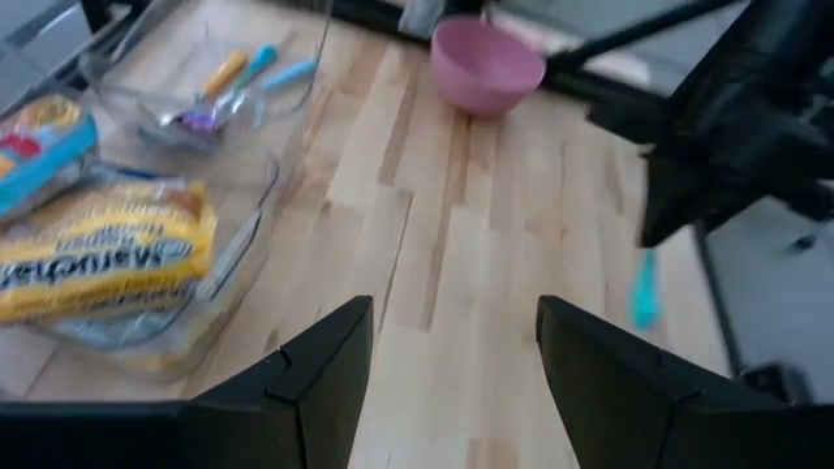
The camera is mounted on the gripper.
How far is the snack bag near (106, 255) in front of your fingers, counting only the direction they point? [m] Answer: Around 0.128 m
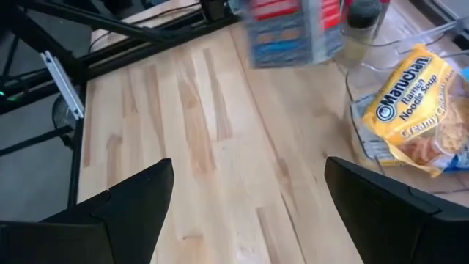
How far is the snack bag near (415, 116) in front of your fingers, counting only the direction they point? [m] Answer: Around 0.161 m
